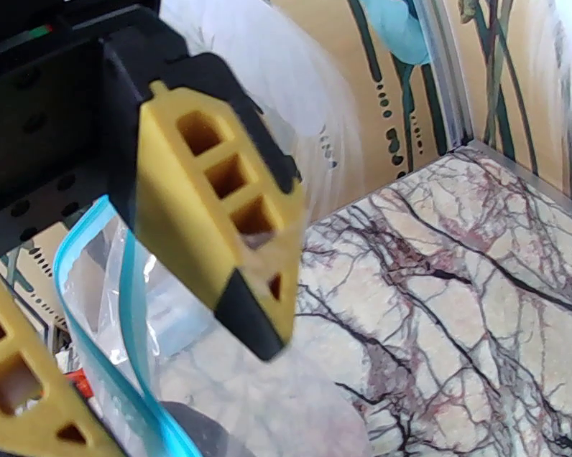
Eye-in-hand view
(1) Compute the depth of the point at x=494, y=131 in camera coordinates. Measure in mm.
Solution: 672 mm.
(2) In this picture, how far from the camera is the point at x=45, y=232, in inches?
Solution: 24.2 in.
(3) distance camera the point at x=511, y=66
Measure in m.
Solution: 0.550 m.
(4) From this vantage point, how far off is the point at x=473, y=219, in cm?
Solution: 56.5 cm.
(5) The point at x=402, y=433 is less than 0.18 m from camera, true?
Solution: No.
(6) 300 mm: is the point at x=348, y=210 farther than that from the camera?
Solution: Yes.
